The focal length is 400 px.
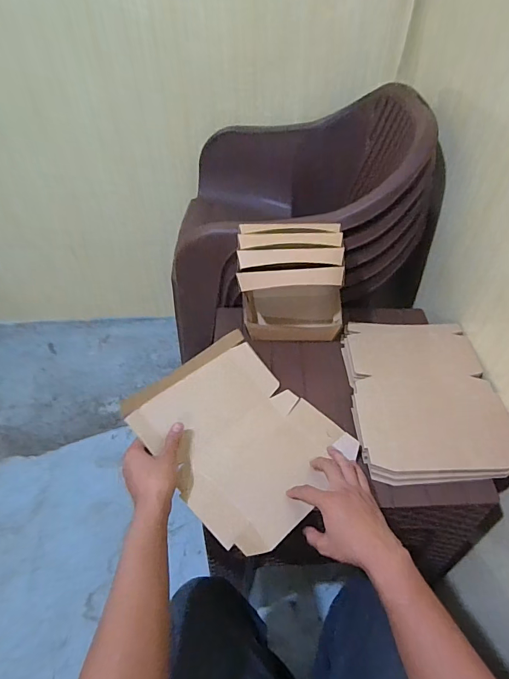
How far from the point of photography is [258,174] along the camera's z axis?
4.031 ft

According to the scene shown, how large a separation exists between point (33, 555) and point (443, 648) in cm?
114.0

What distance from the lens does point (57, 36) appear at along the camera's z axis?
1190 millimetres

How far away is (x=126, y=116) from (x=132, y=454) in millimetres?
1088

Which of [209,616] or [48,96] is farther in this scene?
[48,96]

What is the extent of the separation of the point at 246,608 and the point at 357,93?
134.4 centimetres

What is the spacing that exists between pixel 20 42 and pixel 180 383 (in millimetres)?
1079

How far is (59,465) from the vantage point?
4.261ft

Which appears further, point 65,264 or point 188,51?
point 65,264

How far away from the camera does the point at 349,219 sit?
783mm

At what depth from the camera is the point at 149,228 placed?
5.090 feet

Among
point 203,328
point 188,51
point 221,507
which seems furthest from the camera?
point 188,51

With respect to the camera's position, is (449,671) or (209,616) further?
(209,616)

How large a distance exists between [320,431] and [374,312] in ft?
1.04

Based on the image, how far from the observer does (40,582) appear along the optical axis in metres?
1.04

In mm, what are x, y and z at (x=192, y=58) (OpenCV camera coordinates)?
(-151, -728, 1194)

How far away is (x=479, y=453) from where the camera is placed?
0.57 meters

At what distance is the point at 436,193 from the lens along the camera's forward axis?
2.835 ft

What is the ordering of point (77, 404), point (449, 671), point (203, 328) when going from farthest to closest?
point (77, 404), point (203, 328), point (449, 671)

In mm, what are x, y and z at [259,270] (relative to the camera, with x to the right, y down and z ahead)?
(15, -108, 706)

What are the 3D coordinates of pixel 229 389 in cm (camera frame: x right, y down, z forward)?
(-3.9, 9.5, 68.4)

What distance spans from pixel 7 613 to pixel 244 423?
2.921 feet

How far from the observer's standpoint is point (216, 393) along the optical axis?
2.226ft
